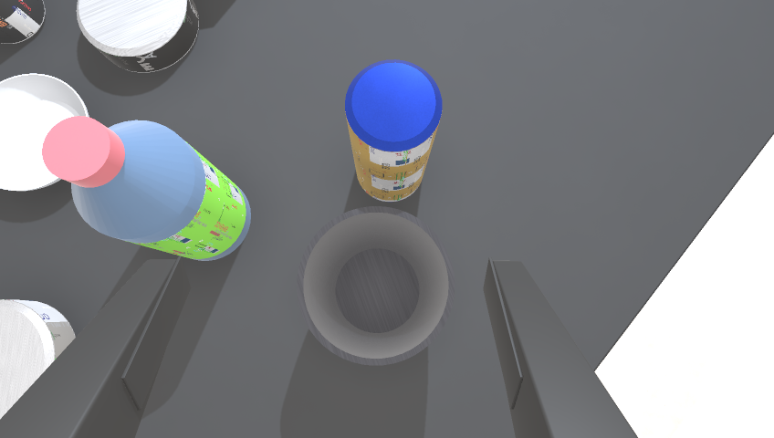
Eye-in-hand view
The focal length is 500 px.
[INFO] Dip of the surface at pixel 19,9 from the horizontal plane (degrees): 90 deg
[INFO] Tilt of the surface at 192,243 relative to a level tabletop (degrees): 90 deg
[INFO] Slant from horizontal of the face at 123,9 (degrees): 0 deg
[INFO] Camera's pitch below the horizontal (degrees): 80 deg
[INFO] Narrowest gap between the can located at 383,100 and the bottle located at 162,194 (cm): 8.7 cm
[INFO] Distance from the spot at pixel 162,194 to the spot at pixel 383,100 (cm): 12.5 cm
